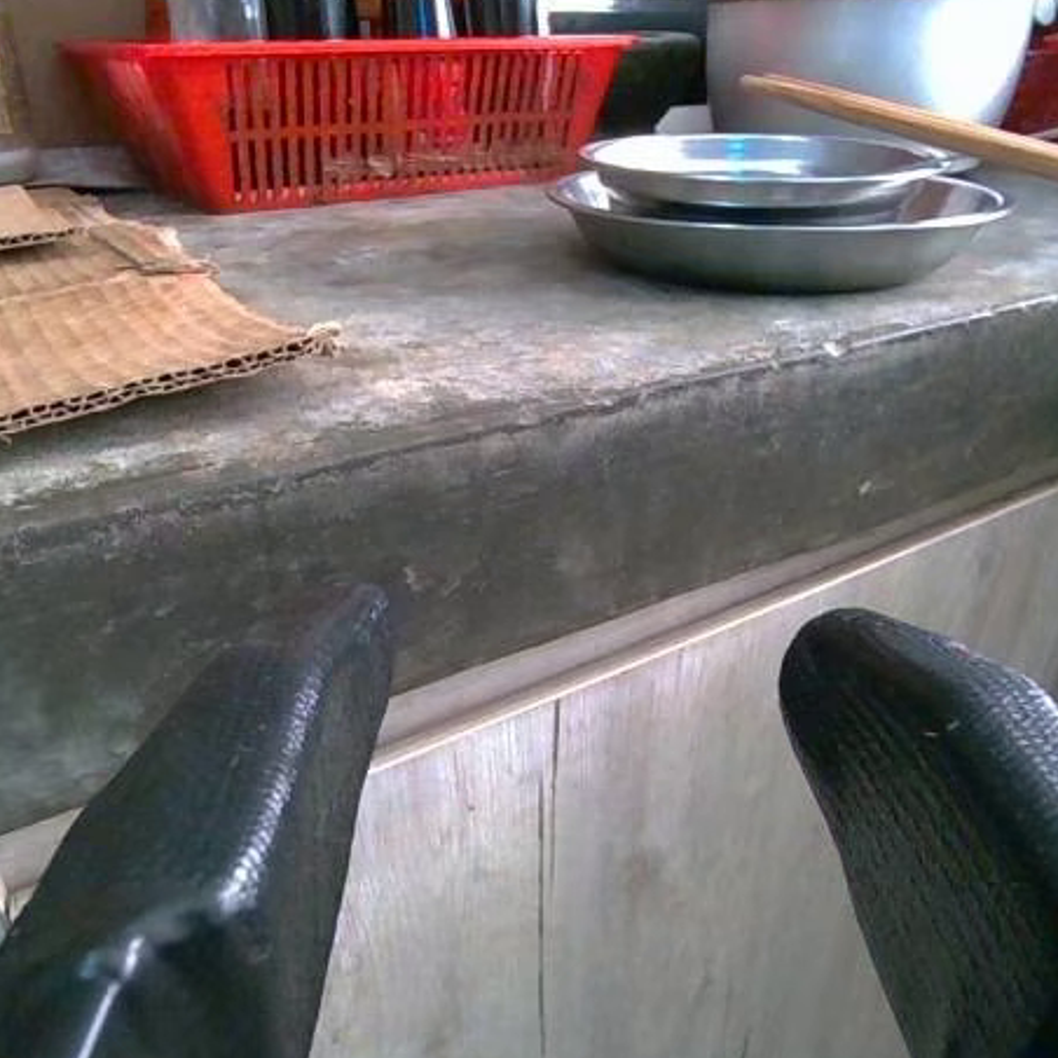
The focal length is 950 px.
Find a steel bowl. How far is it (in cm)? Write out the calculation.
Location: (761, 253)
Edges: (578, 229), (971, 237)
Apparent size = √((971 - 578)² + (237 - 229)²) = 393 px
Physical size ≈ 15.0 cm
Distance from the camera = focal length × physical size / apparent size = 950 × 15.0 / 393 = 36.3 cm
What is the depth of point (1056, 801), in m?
0.063
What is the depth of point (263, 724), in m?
0.069
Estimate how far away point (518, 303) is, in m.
0.351
